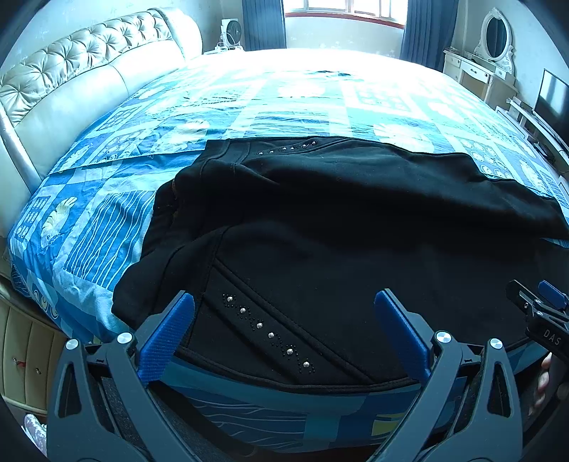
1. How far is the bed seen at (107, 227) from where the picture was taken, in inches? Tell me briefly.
Estimated at 9.6 inches.
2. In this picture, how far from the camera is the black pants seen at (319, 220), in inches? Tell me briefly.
Somewhere near 8.1 inches.
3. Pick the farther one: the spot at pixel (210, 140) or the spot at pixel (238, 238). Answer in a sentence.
The spot at pixel (210, 140) lies farther out.
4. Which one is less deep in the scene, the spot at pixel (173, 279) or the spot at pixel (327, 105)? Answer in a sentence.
The spot at pixel (173, 279) is nearer.
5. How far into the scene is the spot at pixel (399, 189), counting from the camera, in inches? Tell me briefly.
7.9 inches from the camera.
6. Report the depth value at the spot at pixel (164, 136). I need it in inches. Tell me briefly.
Depth: 15.4 inches.
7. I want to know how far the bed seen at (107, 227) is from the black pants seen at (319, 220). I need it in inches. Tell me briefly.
Roughly 11.6 inches.
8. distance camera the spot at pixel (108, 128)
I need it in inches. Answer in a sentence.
It's about 20.2 inches away.
